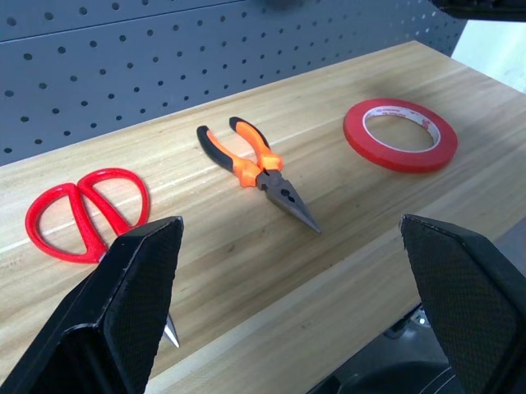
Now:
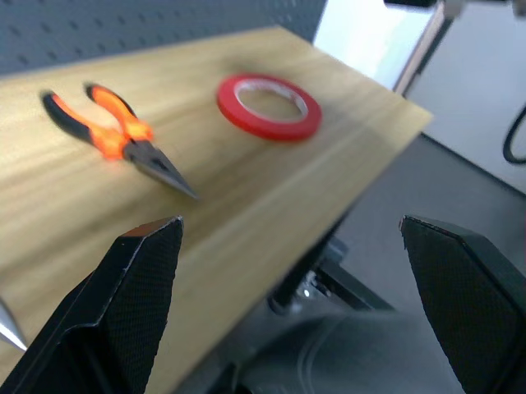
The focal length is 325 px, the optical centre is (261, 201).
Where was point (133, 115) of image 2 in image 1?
[267, 146]
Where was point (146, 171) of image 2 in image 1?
[275, 200]
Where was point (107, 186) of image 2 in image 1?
[242, 212]
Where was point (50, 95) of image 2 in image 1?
[203, 128]
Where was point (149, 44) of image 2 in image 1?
[283, 74]
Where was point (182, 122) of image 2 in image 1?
[310, 151]
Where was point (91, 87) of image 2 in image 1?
[234, 119]
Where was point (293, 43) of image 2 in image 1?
[429, 59]
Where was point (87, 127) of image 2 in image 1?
[229, 157]
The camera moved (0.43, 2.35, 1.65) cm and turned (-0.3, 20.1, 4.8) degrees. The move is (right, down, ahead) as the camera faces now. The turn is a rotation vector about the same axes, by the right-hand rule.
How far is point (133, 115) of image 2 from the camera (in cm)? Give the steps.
Same point in image 1: (267, 146)
Lens distortion: small
Corrected for the turn = (267, 146) rotated by (0.3, -20.1, -4.8) degrees = (144, 146)
Disparity in y = 146 - 115 = 31 px
Pixels from centre = 146 - 201 = -55 px
Depth = (focal length * move down - pixels from centre * move ahead) / disparity = (325 * 2.35 - (-55) * 1.65) / 31 = (763.75 - (-90.75)) / 31 = 854.5 / 31 = 27.6 cm
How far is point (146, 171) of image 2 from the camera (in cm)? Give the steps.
Same point in image 1: (275, 200)
Lens distortion: small
Corrected for the turn = (275, 200) rotated by (0.3, -20.1, -4.8) degrees = (158, 202)
Disparity in y = 202 - 171 = 31 px
Pixels from centre = 202 - 201 = 1 px
Depth = (focal length * move down - pixels from centre * move ahead) / disparity = (325 * 2.35 - 1 * 1.65) / 31 = (763.75 - 1.65) / 31 = 762.1 / 31 = 24.6 cm
